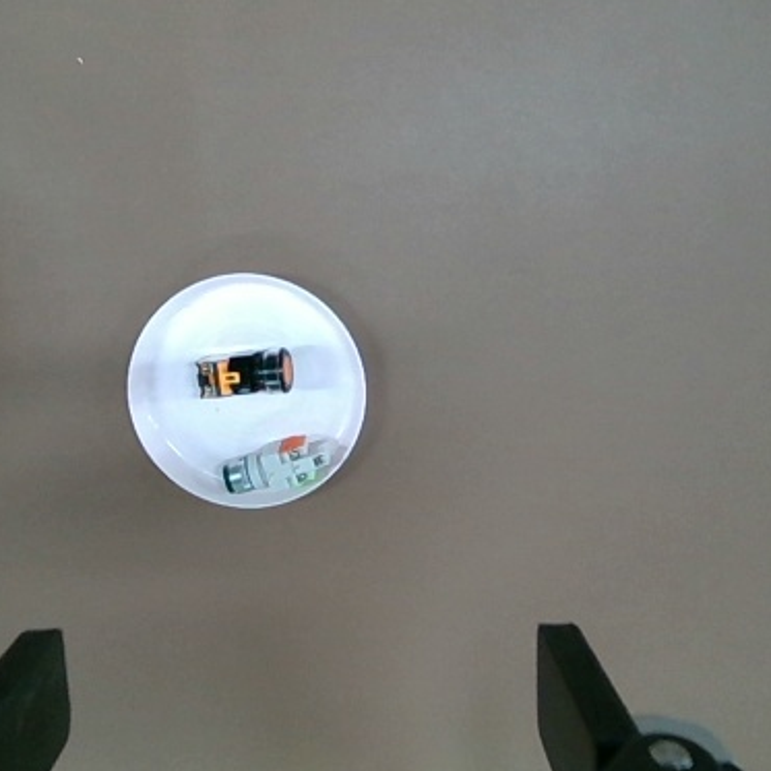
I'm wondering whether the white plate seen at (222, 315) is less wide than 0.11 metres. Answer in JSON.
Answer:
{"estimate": false}
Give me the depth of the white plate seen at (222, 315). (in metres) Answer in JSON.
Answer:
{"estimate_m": 0.620}
